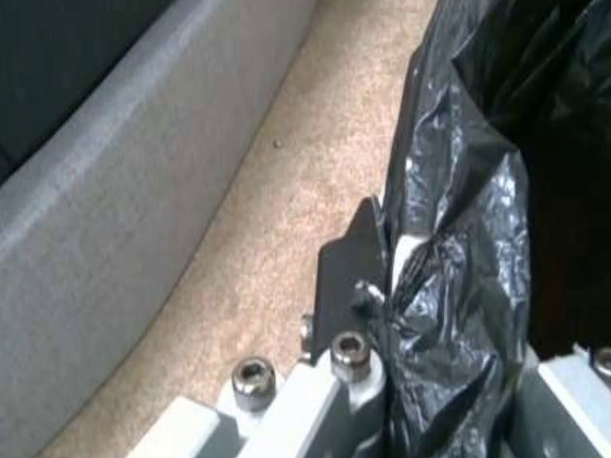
- Depth to pixel <112, 322>, please. Roughly is fine.
- It's about 0.45 m away.
- Compare the depth of pixel <113, 181> and pixel <280, 187>; which is closer to the camera?
- It's pixel <113, 181>.
- Does pixel <7, 437> appear closer to the camera than pixel <370, 103> in this picture? Reply YES or NO.
- YES
